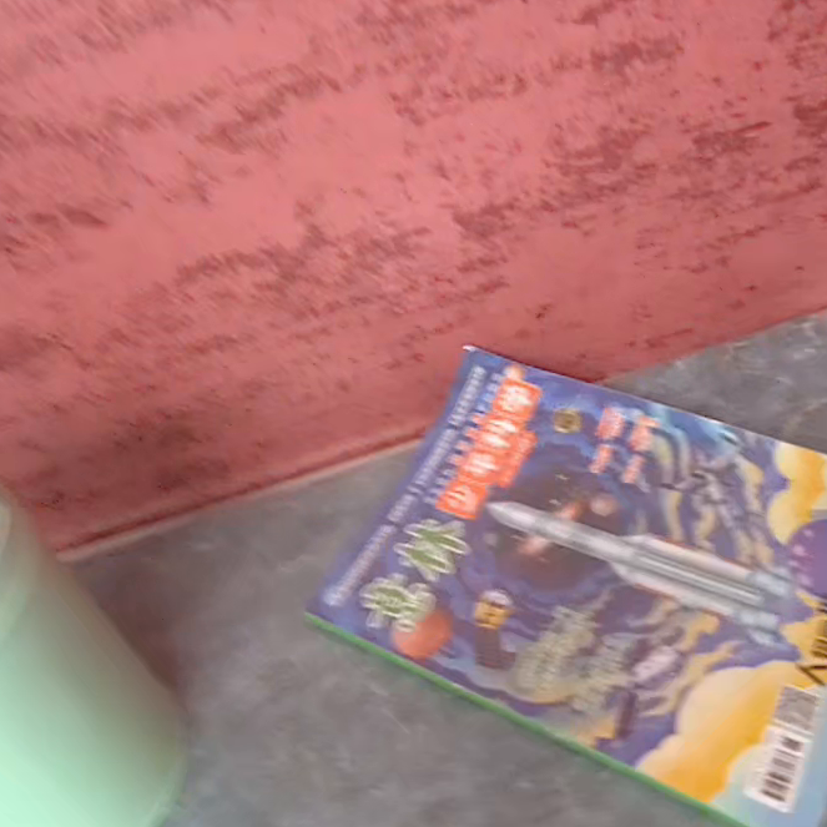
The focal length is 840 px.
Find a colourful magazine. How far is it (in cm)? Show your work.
Location: (621, 583)
Opposite edges: (555, 741), (710, 418)
Size in the image = √((710 − 555)² + (741 − 418)²) = 358 px
Physical size ≈ 18.4 cm
Depth = focal length × physical size ÷ size in the image = 840 × 18.4 ÷ 358 = 43.2 cm
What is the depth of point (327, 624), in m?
0.435
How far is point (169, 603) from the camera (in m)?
0.474
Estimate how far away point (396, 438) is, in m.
0.549
